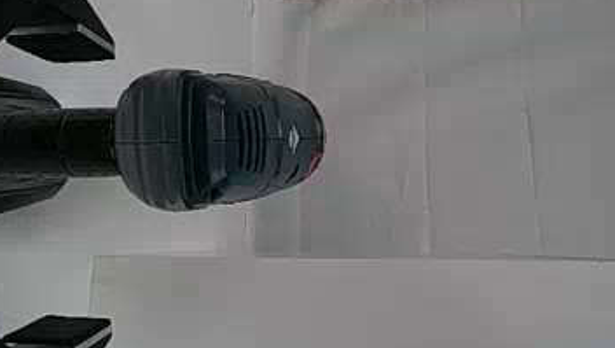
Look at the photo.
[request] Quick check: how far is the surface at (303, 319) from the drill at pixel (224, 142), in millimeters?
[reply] 190 millimeters
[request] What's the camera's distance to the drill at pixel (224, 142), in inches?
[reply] 4.2 inches
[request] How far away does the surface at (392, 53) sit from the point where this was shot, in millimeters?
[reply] 941 millimeters
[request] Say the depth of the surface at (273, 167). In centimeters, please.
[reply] 13.4 centimeters
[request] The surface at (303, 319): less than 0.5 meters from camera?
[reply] Yes
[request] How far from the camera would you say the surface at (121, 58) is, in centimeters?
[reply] 33.1 centimeters
